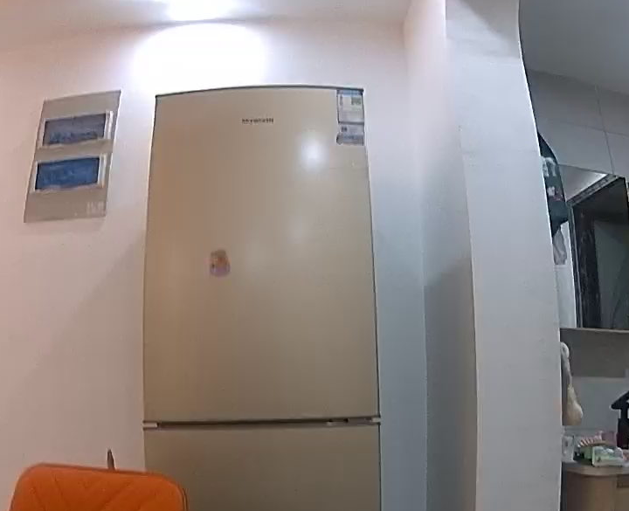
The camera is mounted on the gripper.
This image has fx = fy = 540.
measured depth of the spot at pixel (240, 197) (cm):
123.3
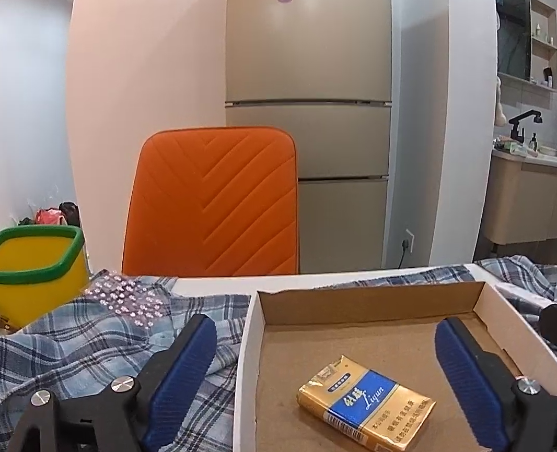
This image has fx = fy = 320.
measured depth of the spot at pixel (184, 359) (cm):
8.8
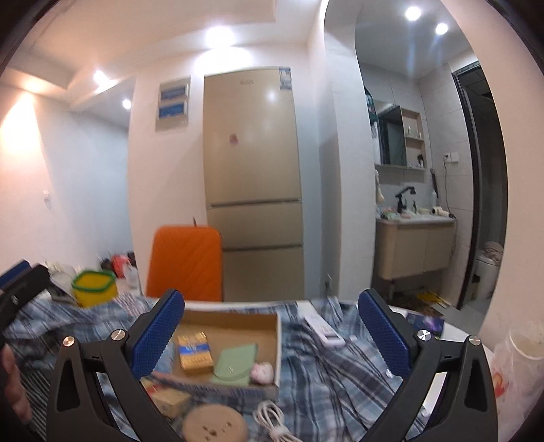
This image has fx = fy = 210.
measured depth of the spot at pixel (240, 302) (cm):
118.3
